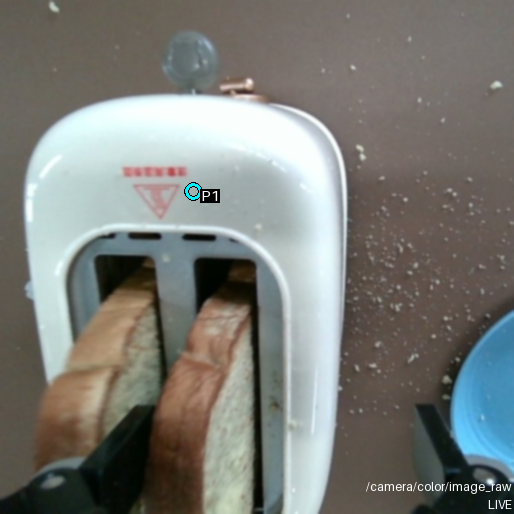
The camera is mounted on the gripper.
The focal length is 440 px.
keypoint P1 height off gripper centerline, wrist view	up 84 mm
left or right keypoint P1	left
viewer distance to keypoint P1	160 mm
